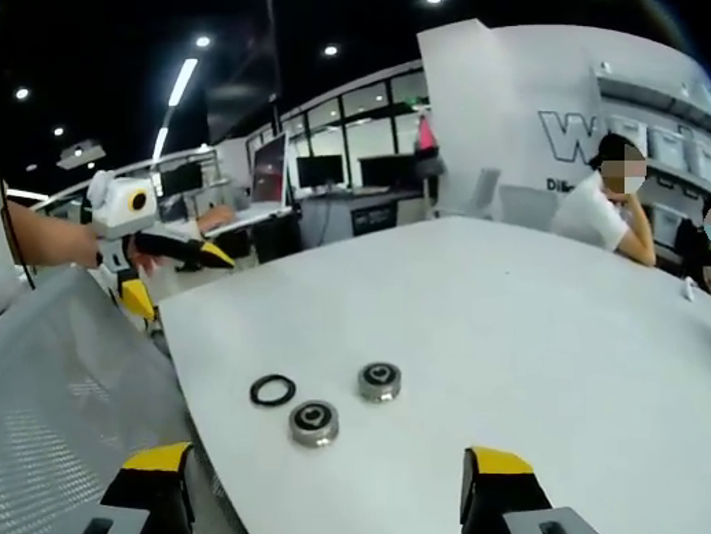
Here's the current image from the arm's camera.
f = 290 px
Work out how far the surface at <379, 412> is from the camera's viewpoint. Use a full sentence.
In this image, the depth of the surface at <379, 412> is roughly 0.24 metres.
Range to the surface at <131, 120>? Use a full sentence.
The distance from the camera to the surface at <131, 120> comes out to 2.73 metres.
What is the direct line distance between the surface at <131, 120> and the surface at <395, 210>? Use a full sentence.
The Euclidean distance from the surface at <131, 120> to the surface at <395, 210> measures 3.73 metres.
